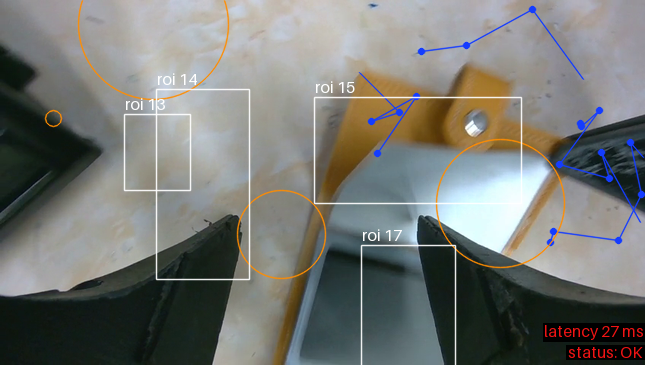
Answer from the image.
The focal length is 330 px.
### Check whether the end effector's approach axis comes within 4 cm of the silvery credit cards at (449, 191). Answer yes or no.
no

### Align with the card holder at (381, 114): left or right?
right

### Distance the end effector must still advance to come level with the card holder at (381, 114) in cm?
approximately 3.1 cm

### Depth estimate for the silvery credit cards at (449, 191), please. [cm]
approximately 14.2 cm

